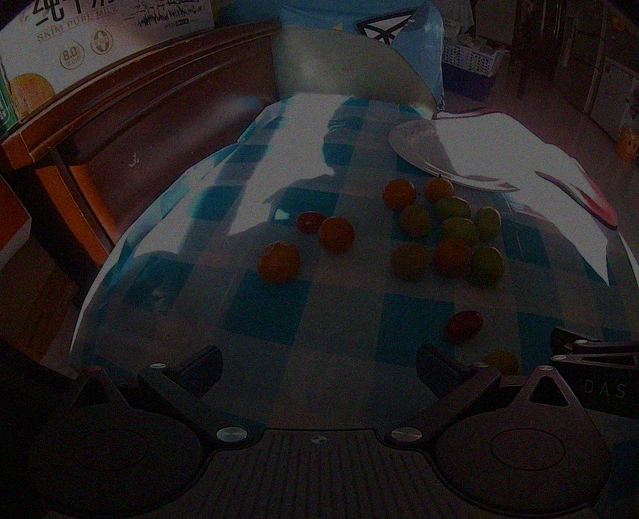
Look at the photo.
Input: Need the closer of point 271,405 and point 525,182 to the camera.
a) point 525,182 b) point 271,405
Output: b
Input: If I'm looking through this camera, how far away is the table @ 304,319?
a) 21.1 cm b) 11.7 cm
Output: a
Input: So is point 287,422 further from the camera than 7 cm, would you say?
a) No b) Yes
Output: b
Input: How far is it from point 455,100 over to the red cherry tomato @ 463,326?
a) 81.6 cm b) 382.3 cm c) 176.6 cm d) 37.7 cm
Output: c
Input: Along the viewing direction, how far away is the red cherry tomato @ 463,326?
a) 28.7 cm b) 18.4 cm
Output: b
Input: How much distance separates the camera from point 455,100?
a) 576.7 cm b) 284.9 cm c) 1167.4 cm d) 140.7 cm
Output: d
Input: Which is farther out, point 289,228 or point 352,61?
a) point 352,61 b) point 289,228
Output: a
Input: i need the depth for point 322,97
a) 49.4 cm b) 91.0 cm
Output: a
